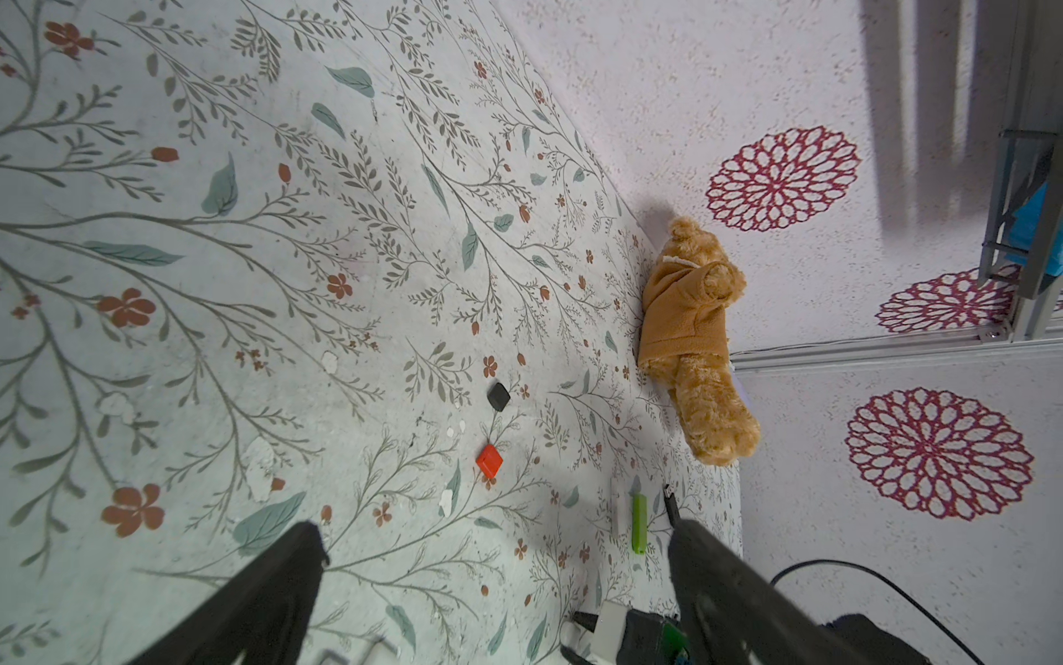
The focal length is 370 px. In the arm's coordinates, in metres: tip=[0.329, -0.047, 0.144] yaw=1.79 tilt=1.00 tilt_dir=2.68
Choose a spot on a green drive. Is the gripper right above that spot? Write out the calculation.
Green drive: at (639, 521)
Going straight down, the gripper lands at: (313, 485)
Error right in the image: about 0.356 m
Error up in the image: about -0.070 m
Image right, in the arm's axes = (cos(yaw), sin(yaw)) = (cos(1.79), sin(1.79)) = (-0.217, 0.976)
Image up, in the arm's axes = (-sin(yaw), cos(yaw)) = (-0.976, -0.217)
Move = error right * image right + error up * image up = 0.356 * (-0.217, 0.976) + (-0.070) * (-0.976, -0.217) = (-0.009, 0.363) m
Goal = tip + move = (0.329, -0.047) + (-0.009, 0.363) = (0.320, 0.316) m
Length of the move = sqrt((-0.009)^2 + 0.363^2) = 0.363 m
Lined up (within 0.02 m)? 0.363 >= 0.02, so no
